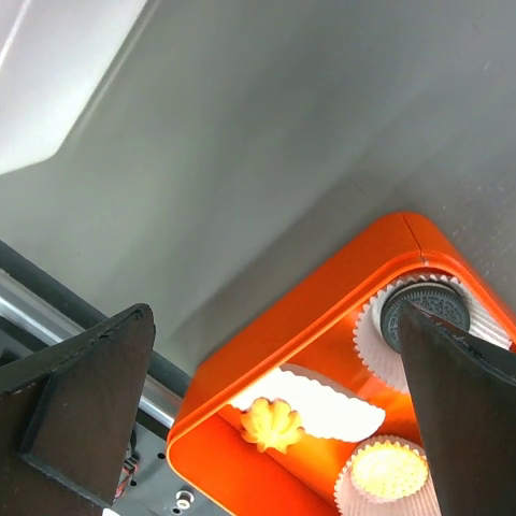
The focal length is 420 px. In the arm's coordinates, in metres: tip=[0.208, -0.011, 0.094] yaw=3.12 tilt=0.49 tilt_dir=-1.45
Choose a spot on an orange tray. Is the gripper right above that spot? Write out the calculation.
Orange tray: pixel (304, 330)
Going straight down, the gripper lands at: (287, 235)
Offset right in the image ≈ 0.011 m
Offset up in the image ≈ -0.027 m
Image right, in the arm's axes = (cos(yaw), sin(yaw)) = (cos(3.12), sin(3.12)) = (-1.000, 0.022)
Image up, in the arm's axes = (-sin(yaw), cos(yaw)) = (-0.022, -1.000)
Move = offset right * image right + offset up * image up = 0.011 * (-1.000, 0.022) + (-0.027) * (-0.022, -1.000) = (-0.010, 0.027) m
New position = tip + move = (0.208, -0.011) + (-0.010, 0.027) = (0.198, 0.016) m
Length of the move = sqrt((-0.010)^2 + 0.027^2) = 0.029 m
Lined up (within 0.02 m)? 0.029 >= 0.02, so no
